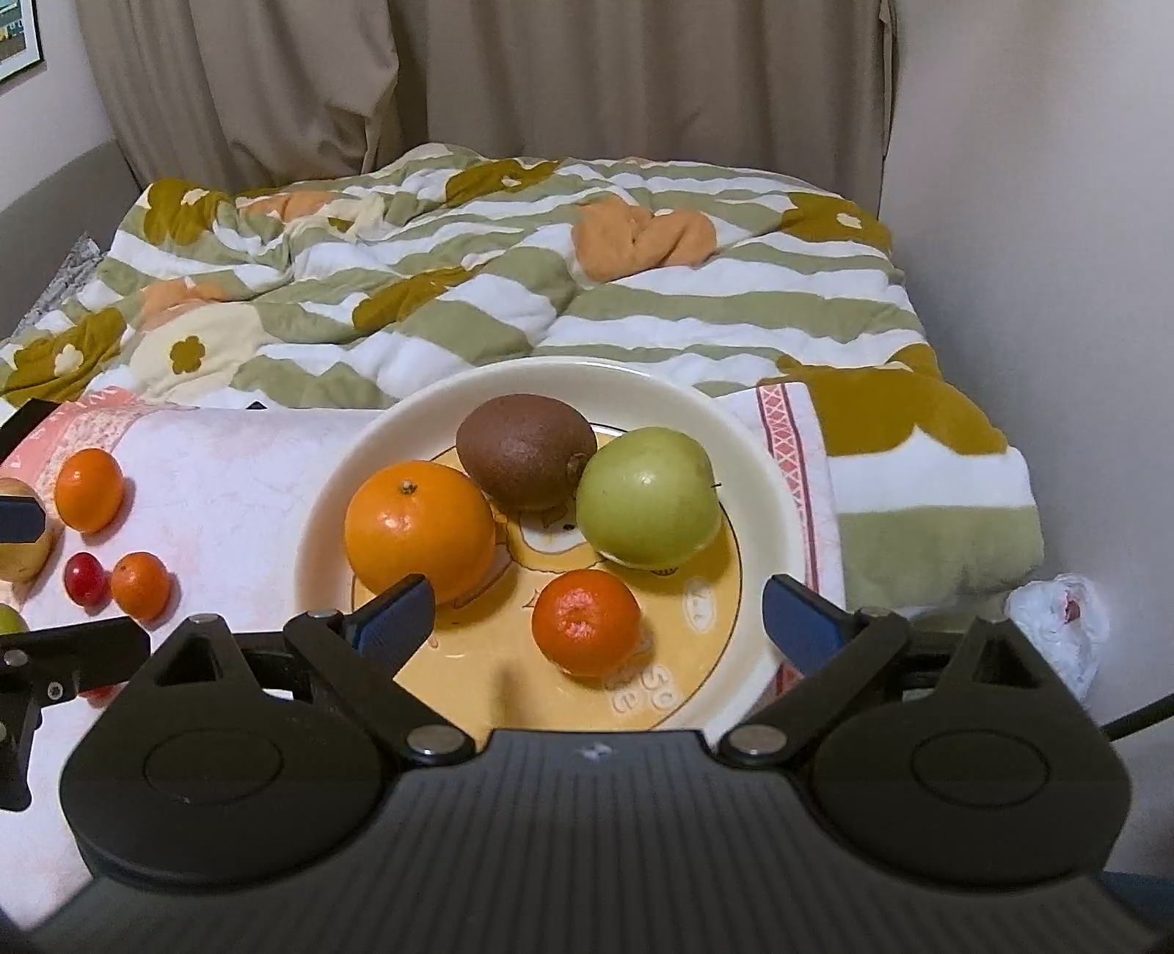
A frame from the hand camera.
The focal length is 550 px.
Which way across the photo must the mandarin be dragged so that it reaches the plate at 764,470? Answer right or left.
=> right
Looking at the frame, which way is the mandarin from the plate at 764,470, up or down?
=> down
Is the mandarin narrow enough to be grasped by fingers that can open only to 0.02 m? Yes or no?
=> no
